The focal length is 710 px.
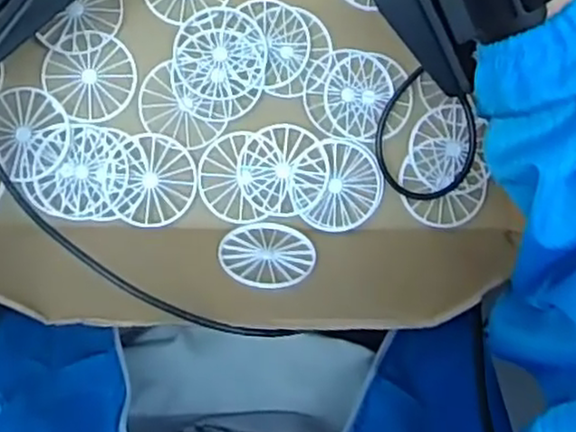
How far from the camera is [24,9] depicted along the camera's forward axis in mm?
315

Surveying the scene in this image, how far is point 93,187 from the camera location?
0.385 m

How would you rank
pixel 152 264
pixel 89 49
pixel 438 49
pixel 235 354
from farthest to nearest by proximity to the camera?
pixel 235 354 → pixel 152 264 → pixel 89 49 → pixel 438 49

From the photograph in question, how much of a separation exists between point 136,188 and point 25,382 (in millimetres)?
118

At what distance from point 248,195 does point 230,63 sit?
2.90 inches

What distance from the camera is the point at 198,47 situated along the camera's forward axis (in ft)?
1.278

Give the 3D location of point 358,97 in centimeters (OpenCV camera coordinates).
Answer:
(3.9, -6.7, 40.3)

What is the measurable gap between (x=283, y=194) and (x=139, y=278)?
0.365 ft

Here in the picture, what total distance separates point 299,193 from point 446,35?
0.119 m

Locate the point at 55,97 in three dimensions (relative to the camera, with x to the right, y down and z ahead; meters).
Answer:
(-0.127, -0.065, 0.382)

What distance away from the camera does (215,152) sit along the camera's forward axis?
0.396 metres

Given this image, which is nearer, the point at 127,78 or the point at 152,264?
the point at 127,78

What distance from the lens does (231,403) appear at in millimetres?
477

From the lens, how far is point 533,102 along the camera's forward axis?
0.289m

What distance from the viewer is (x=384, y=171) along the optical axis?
401mm

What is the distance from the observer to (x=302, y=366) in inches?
19.83

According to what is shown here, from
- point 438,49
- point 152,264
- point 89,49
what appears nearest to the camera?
point 438,49

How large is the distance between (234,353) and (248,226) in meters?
0.130

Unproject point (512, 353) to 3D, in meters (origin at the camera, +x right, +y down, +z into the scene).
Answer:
(0.105, 0.064, 0.346)

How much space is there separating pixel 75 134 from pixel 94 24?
0.062 m

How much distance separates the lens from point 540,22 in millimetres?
290

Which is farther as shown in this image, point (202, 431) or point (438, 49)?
point (202, 431)

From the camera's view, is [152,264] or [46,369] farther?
[152,264]
